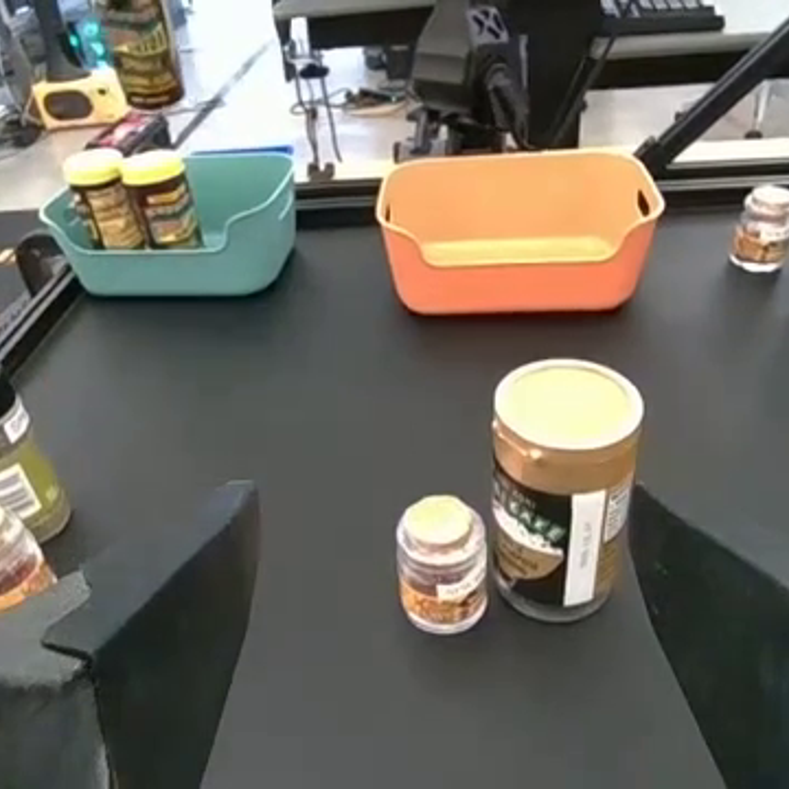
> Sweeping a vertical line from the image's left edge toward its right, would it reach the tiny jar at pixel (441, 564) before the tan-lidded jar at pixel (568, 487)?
yes
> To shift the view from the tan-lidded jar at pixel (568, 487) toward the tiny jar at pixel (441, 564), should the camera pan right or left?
left
